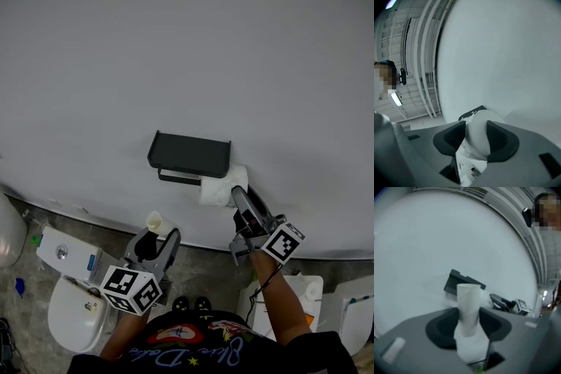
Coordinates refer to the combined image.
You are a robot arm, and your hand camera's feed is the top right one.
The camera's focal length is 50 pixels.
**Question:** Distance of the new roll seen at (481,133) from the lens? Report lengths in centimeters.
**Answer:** 9.4 centimeters

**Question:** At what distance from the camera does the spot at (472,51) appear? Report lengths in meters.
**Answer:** 0.173 meters

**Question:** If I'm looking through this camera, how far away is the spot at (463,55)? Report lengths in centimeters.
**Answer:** 21.8 centimeters

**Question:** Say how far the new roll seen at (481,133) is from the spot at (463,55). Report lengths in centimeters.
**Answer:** 28.1 centimeters

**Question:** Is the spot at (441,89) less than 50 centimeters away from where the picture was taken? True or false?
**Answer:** false

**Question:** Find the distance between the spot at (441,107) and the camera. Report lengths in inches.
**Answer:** 76.5 inches

